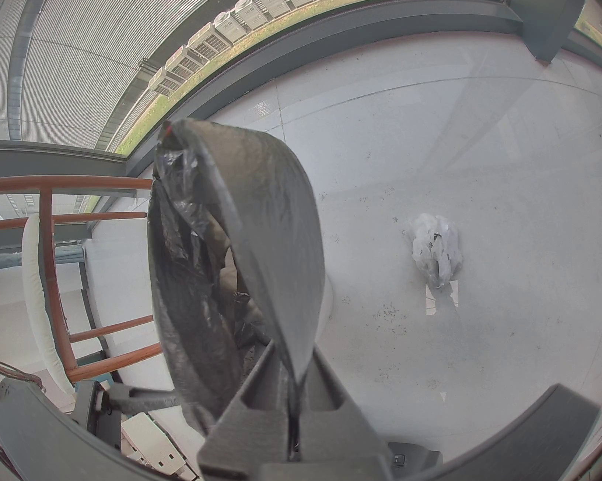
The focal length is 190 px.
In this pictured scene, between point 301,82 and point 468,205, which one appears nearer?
point 468,205

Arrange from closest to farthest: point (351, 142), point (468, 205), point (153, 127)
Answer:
point (468, 205) → point (351, 142) → point (153, 127)

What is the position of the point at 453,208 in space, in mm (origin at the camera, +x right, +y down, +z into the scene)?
(246, -50, 259)

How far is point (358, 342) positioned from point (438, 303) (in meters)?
0.16

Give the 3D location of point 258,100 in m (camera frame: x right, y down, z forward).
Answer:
(-0.098, -0.334, 0.388)

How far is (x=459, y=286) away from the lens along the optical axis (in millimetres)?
259

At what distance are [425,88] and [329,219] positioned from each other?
0.31 metres

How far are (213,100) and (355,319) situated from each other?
0.61 meters

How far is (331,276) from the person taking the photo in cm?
34.5

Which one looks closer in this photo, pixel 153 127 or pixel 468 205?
pixel 468 205

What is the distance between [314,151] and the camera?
0.34m

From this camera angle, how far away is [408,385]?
0.29 meters

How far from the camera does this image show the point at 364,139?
308 mm

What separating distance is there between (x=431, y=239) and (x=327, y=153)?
9.04 inches

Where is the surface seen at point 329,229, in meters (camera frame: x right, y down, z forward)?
(0.052, -0.021, 0.343)

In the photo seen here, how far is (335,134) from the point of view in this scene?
32.7 centimetres

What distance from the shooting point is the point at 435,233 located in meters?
0.23

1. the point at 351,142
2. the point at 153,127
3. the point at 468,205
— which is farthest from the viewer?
the point at 153,127

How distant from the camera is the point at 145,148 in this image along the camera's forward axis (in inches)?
20.50

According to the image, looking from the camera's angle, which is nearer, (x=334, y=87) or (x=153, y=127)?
(x=334, y=87)

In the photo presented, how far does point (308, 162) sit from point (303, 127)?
77mm

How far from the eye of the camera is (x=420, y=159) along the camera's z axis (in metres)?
0.27

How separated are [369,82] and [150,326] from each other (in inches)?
43.27
